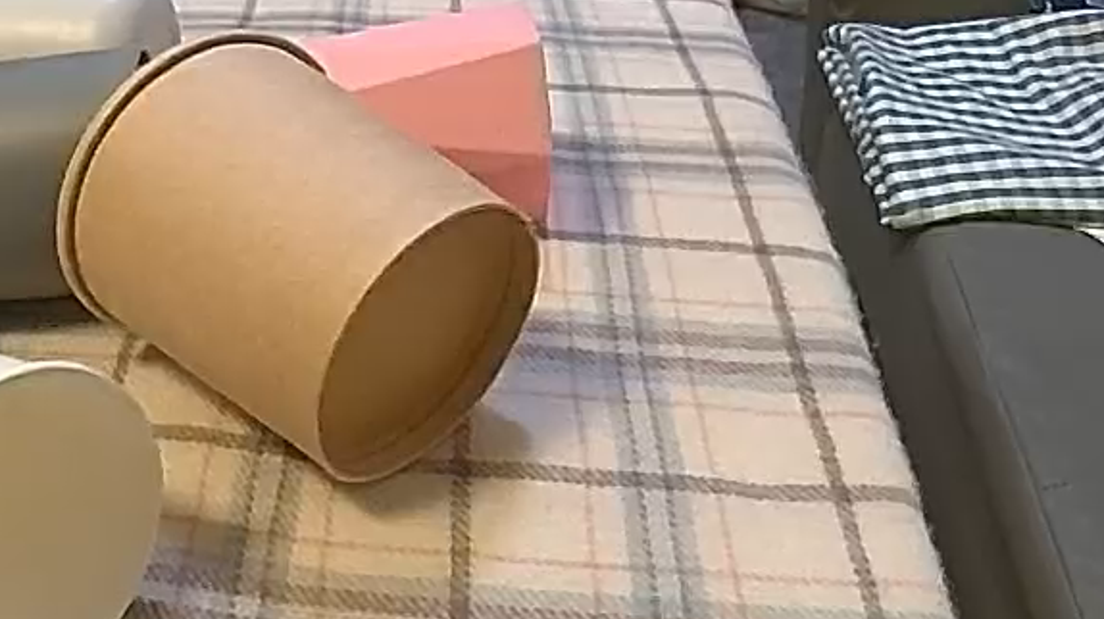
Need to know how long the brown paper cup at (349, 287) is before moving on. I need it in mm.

117 millimetres.

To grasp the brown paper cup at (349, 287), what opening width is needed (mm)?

72 millimetres.

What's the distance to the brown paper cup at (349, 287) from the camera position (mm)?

241 millimetres.

